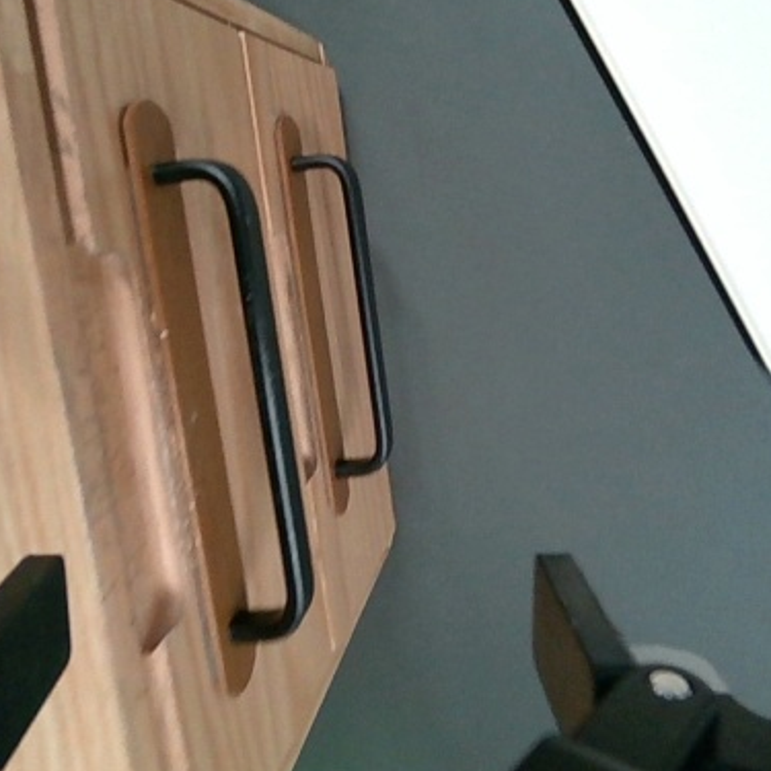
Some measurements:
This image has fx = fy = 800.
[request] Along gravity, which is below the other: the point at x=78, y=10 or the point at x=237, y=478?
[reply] point at x=237, y=478
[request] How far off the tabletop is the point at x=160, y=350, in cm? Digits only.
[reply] 28.5
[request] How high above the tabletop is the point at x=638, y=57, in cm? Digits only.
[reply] 0.0
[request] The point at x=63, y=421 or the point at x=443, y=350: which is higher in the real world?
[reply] point at x=63, y=421
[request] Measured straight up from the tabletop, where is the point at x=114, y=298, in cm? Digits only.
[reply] 30.0
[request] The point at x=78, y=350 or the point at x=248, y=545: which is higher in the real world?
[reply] point at x=78, y=350
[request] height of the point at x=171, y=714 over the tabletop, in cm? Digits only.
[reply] 31.4
